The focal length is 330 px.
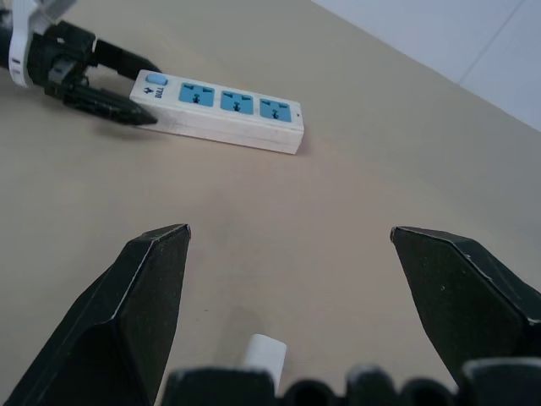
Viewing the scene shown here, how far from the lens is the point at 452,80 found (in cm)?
61.9

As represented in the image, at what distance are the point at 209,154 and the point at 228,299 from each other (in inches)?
5.76

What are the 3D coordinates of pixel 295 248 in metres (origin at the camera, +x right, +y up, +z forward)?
(0.025, -0.037, 0.268)

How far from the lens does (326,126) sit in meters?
0.40

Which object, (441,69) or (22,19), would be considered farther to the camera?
(441,69)

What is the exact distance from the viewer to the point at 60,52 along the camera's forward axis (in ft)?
0.89

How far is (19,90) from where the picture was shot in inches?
11.71

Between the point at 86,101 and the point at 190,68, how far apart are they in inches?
5.55

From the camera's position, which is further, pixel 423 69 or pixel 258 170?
pixel 423 69

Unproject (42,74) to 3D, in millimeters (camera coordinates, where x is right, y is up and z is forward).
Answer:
(-178, 102, 268)

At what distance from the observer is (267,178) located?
1.038 ft

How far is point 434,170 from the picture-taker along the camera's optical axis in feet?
1.31

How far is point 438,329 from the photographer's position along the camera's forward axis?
0.08 metres

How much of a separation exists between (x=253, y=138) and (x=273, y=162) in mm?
31

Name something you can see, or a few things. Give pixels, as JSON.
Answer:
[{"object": "charger", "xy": [264, 350]}]

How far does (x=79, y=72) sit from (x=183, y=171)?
0.12 m

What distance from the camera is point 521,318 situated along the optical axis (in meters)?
0.06

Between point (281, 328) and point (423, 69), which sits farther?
point (423, 69)
